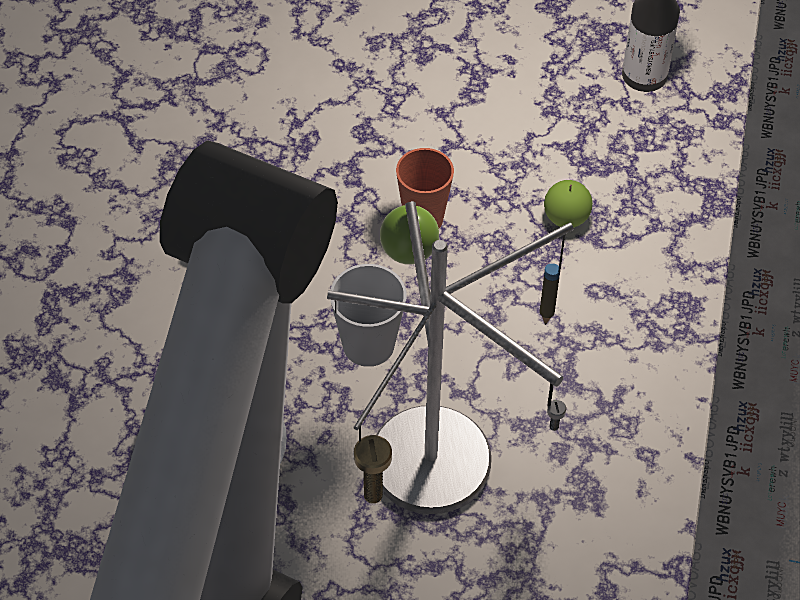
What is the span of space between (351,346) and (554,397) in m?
0.343

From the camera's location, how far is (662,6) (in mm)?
2380

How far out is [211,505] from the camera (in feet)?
4.551

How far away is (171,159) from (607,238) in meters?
0.583

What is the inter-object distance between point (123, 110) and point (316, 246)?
0.999 meters

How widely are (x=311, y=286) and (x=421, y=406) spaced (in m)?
0.230

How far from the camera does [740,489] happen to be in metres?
2.911

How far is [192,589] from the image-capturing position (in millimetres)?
1356

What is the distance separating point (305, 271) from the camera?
1542 mm

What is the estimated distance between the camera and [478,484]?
2.134 meters

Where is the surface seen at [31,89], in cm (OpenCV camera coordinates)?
(-50.1, -28.6, 249.3)

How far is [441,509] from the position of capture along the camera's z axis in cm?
211.7

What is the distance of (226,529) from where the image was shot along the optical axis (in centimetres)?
177.6

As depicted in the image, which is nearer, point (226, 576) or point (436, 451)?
point (226, 576)

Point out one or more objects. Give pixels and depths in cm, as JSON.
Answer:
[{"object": "ball", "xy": [400, 234], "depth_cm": 202.2}]

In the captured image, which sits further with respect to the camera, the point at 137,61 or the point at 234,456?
the point at 137,61

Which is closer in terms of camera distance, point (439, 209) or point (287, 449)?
point (287, 449)

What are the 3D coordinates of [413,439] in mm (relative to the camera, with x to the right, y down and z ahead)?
(16, 165, 2168)
